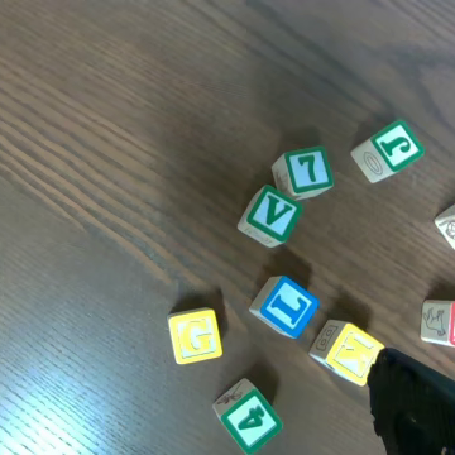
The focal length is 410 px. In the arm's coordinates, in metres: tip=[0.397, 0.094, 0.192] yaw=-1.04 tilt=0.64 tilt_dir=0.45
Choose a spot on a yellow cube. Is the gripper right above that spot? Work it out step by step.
Yellow cube: at (192, 324)
Spot straight below the gripper: (149, 325)
Error right in the picture ~ 0.027 m
Error up in the picture ~ 0.003 m
Picture right, in the arm's axes = (cos(yaw), sin(yaw)) = (cos(-1.04), sin(-1.04)) = (0.506, -0.862)
Picture up, in the arm's axes = (-sin(yaw), cos(yaw)) = (0.862, 0.506)
Move = error right * picture right + error up * picture up = 0.027 * (0.506, -0.862) + 0.003 * (0.862, 0.506) = (0.016, -0.022) m
Target = tip + move = (0.397, 0.094) + (0.016, -0.022) = (0.413, 0.072) m
Distance to move = sqrt(0.016**2 + (-0.022)**2) = 0.027 m
Lined up (within 0.02 m)? 0.027 >= 0.02, so no
